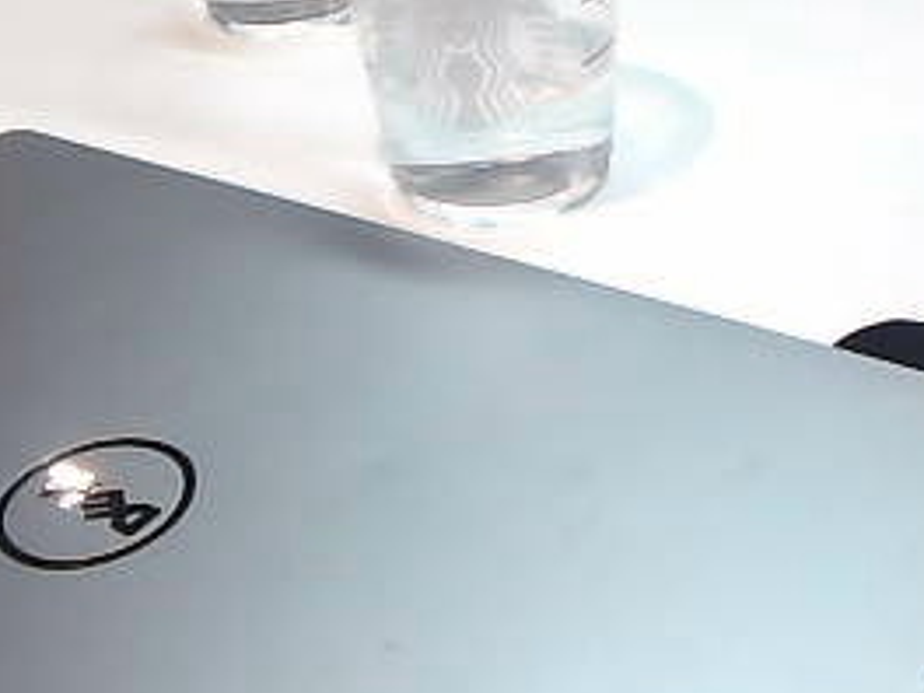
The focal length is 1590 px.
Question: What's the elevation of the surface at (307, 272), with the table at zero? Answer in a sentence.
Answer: Relative to the table, the height of the surface at (307, 272) is 2.4 centimetres.

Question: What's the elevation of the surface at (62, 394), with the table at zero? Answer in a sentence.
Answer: Relative to the table, the height of the surface at (62, 394) is 2.2 centimetres.

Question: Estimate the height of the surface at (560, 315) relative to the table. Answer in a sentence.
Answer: Relative to the table, the height of the surface at (560, 315) is 2.4 centimetres.

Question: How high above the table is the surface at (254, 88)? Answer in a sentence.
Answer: The surface at (254, 88) is 0.0 centimetres above the table.

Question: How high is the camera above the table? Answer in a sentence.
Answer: The lens's height over the table is 21.7 centimetres.

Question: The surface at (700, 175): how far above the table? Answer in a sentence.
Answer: The surface at (700, 175) is 0.0 centimetres above the table.

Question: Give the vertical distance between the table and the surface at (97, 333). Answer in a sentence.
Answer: Relative to the table, the height of the surface at (97, 333) is 2.2 centimetres.

